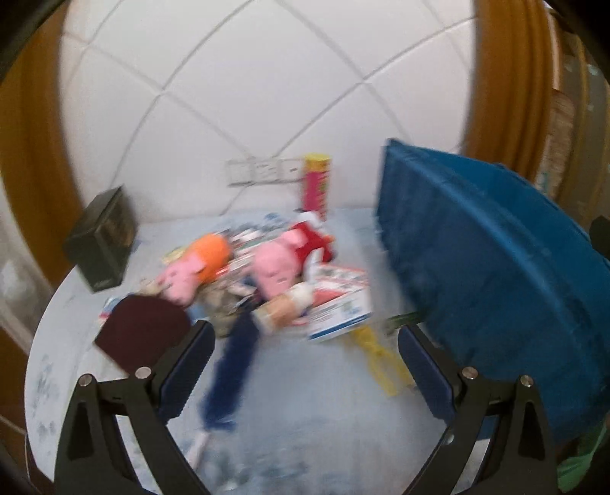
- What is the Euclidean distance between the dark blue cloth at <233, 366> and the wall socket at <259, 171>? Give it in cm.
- about 55.9 cm
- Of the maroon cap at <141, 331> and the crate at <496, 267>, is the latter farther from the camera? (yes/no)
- no
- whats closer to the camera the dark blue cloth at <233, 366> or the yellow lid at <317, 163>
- the dark blue cloth
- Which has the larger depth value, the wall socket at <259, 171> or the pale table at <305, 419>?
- the wall socket
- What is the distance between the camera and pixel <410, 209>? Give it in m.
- about 0.368 m
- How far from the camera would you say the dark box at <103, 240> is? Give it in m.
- about 0.413 m
